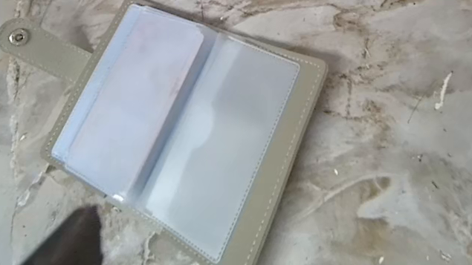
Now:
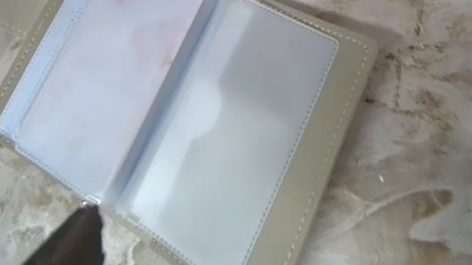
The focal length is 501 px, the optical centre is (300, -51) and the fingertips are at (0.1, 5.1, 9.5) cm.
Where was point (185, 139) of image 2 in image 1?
[187, 149]
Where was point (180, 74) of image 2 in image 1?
[184, 100]
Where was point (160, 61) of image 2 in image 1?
[170, 91]
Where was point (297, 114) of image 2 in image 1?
[268, 122]
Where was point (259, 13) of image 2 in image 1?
[243, 49]
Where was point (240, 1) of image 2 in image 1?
[230, 42]
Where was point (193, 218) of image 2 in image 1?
[192, 209]
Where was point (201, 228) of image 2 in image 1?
[198, 217]
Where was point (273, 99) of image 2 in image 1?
[250, 112]
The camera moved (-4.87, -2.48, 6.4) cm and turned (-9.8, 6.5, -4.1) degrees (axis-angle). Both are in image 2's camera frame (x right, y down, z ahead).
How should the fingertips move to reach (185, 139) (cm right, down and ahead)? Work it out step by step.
In image 1: (187, 149)
Lens distortion: small
Corrected for the turn = (187, 149) rotated by (9.8, -6.5, 4.1) degrees = (122, 50)
Shift in y = 50 - 139 = -89 px
Pixels from centre = 50 - (-51) = 101 px
Depth = (focal length · move down - pixels from centre · move ahead) / shift = (501 · (-2.48) - 101 · 6.4) / (-89) = (-1242.48 - 646.4) / (-89) = -1888.88 / (-89) = 21.2 cm
Right of the camera ≈ -4.9 cm
Down from the camera ≈ 7.6 cm
Offset = (right, down, depth) - fingertips = (-4.9, 7.6, 21.2) - (0.1, 5.1, 9.5) = (-5.0, 2.5, 11.7) cm
Between the fingers? no
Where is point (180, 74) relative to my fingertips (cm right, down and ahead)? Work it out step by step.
In image 1: (184, 100)
Lens distortion: small
Corrected for the turn = (184, 100) rotated by (9.8, -6.5, 4.1) degrees = (120, 3)
Shift in y = 3 - 74 = -71 px
Pixels from centre = 3 - (-51) = 54 px
Depth = (focal length · move down - pixels from centre · move ahead) / shift = (501 · (-2.48) - 54 · 6.4) / (-71) = (-1242.48 - 345.6) / (-71) = -1588.08 / (-71) = 22.4 cm
Right of the camera ≈ -5.4 cm
Down from the camera ≈ 5.2 cm
Offset = (right, down, depth) - fingertips = (-5.4, 5.2, 22.4) - (0.1, 5.1, 9.5) = (-5.5, 0.1, 12.9) cm
Between the fingers? no
